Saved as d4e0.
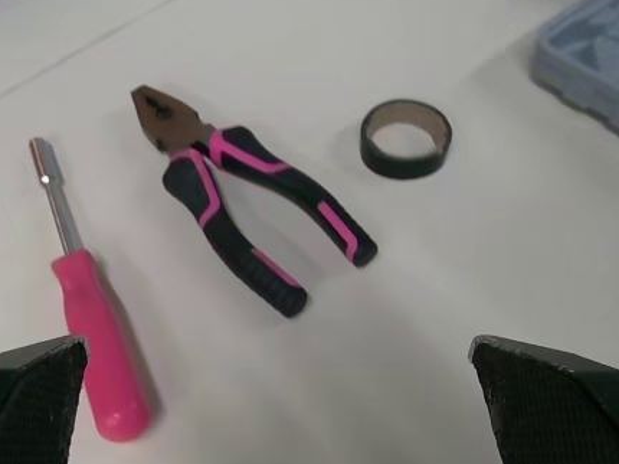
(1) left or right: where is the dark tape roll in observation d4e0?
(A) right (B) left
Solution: (A) right
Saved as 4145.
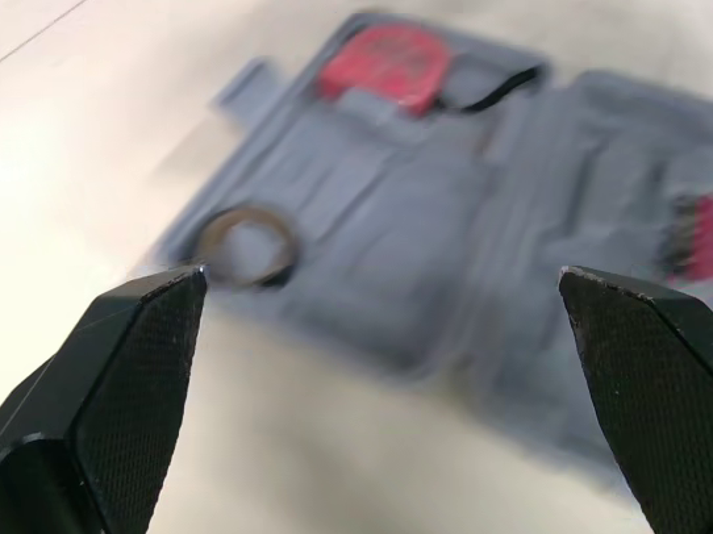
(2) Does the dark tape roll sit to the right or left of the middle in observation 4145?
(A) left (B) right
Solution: (A) left
